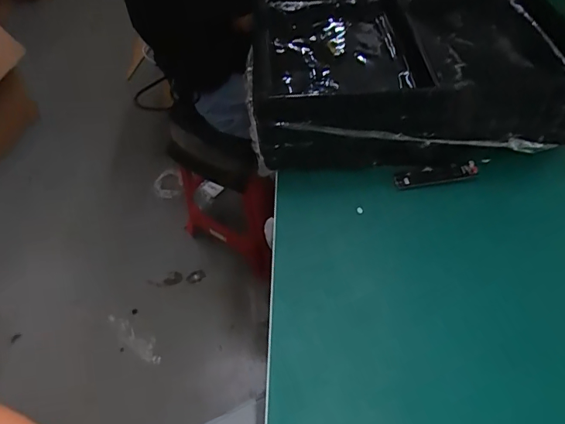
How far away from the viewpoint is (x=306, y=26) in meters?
0.71

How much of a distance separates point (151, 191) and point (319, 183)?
1.09m

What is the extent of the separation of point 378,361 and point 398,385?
0.03m

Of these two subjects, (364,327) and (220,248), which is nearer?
(364,327)

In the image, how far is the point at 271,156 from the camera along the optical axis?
507 mm

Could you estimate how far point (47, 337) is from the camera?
1181mm

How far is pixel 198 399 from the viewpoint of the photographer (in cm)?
118.8

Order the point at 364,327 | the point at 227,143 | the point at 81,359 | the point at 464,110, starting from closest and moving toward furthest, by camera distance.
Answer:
the point at 364,327 < the point at 464,110 < the point at 227,143 < the point at 81,359

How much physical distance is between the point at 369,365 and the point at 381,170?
8.41 inches

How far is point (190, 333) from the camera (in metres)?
1.20

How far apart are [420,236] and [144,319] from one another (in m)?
0.94

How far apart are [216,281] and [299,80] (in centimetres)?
77.9

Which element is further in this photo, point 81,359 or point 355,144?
point 81,359

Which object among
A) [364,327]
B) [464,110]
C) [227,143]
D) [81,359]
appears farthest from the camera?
[81,359]

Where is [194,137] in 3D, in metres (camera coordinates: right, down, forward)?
(-0.198, -0.168, 1.027)

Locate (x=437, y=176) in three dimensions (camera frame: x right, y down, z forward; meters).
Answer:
(0.172, -0.039, 0.507)

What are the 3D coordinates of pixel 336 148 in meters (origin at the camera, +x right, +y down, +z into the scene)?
(0.058, -0.068, 0.495)

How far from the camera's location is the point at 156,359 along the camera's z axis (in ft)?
3.70

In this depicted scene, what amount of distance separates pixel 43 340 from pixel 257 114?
1006 millimetres

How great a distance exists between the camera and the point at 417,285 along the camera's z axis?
0.44 meters

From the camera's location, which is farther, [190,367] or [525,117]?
[190,367]

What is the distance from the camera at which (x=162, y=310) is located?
1233 millimetres

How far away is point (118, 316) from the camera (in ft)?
3.95
